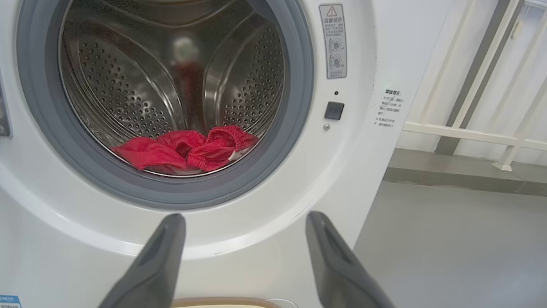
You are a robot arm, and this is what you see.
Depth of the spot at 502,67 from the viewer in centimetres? 148.8
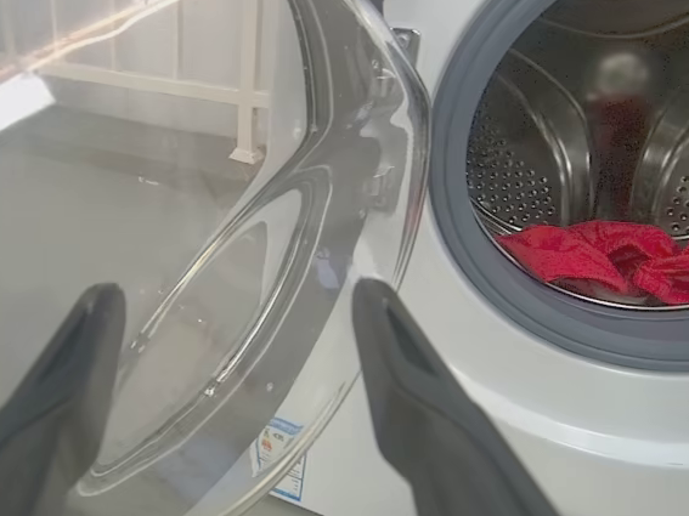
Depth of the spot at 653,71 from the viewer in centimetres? 74.2
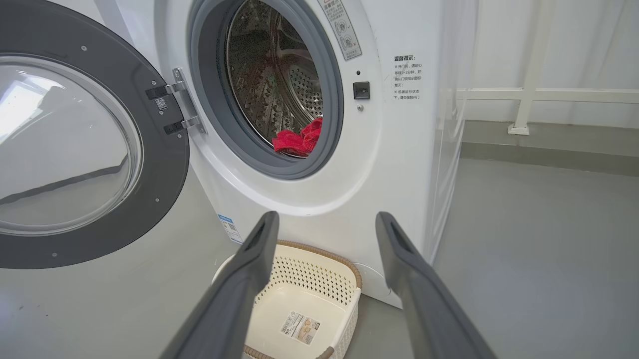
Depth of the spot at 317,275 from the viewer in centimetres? 58.8
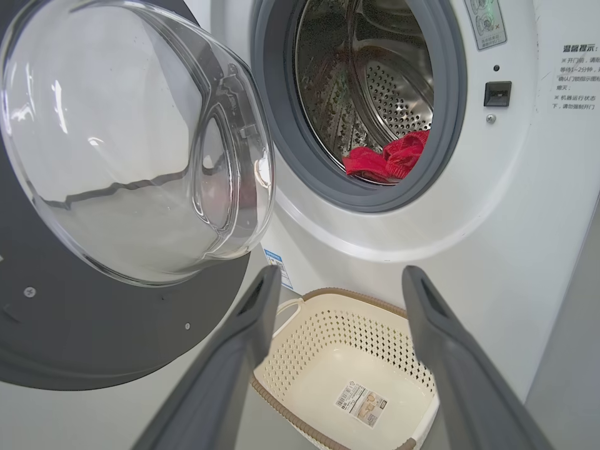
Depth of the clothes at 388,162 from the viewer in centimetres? 48.8
